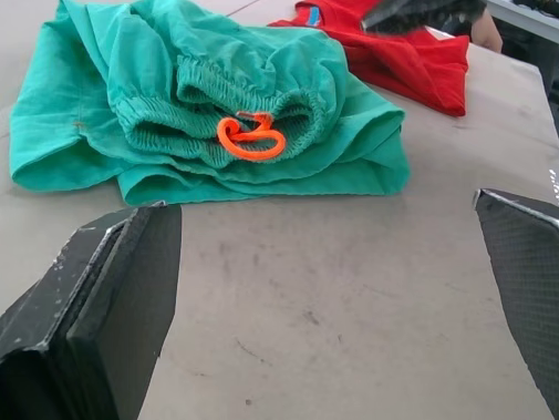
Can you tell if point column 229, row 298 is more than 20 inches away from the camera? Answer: No.
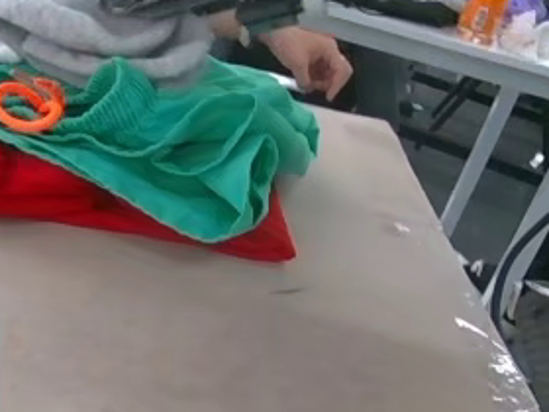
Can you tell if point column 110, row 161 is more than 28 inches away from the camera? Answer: No.
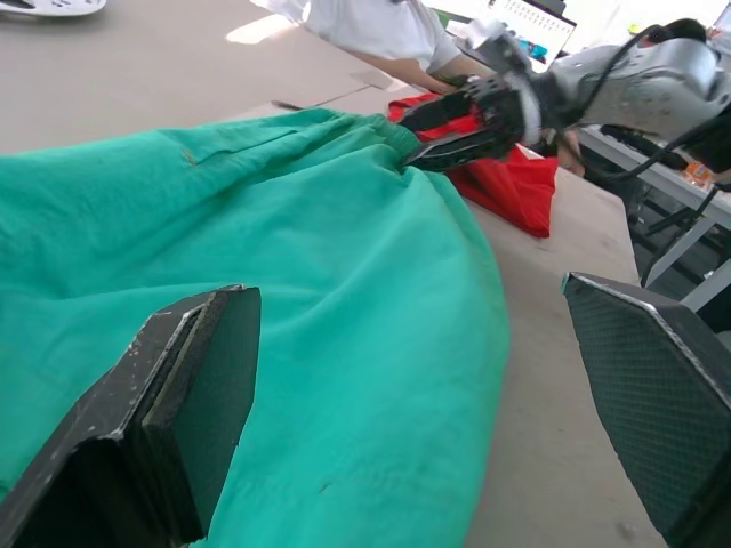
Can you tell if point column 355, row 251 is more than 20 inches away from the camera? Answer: No.
